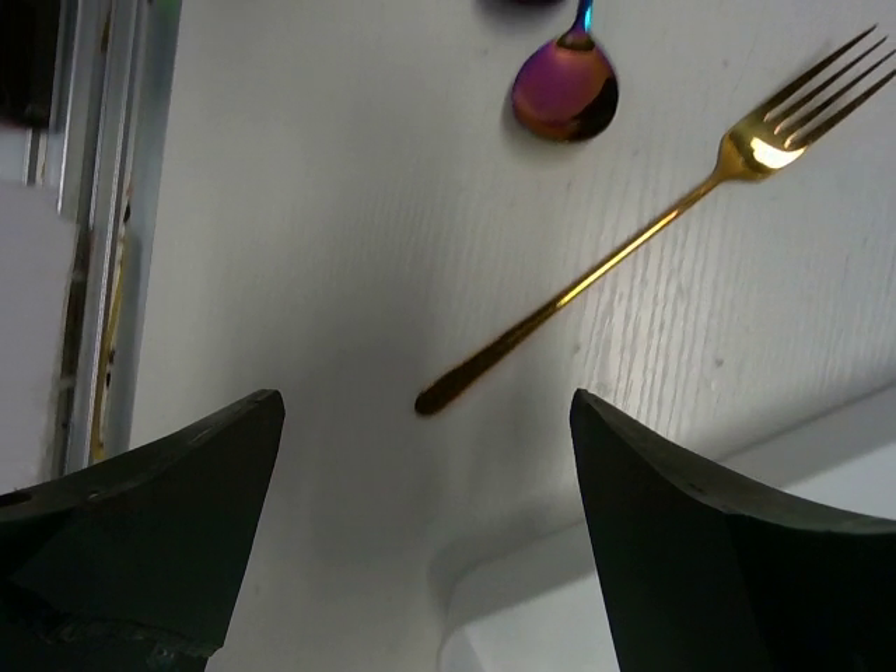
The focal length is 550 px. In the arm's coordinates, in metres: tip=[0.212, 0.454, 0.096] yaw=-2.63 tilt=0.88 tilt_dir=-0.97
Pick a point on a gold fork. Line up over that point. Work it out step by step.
Gold fork: at (773, 136)
Going straight down, the gripper lands at: (453, 382)
Gap right in the image: about 0.121 m
Gap up in the image: about 0.096 m
Image right, in the arm's axes = (cos(yaw), sin(yaw)) = (cos(-2.63), sin(-2.63)) = (-0.872, -0.490)
Image up, in the arm's axes = (-sin(yaw), cos(yaw)) = (0.490, -0.872)
Move = gap right * image right + gap up * image up = 0.121 * (-0.872, -0.490) + 0.096 * (0.490, -0.872) = (-0.058, -0.143) m
New position = tip + move = (0.212, 0.454) + (-0.058, -0.143) = (0.154, 0.311) m
Length of the move = sqrt((-0.058)^2 + (-0.143)^2) = 0.154 m
Lined up before moving (within 0.02 m)? 0.154 >= 0.02, so no
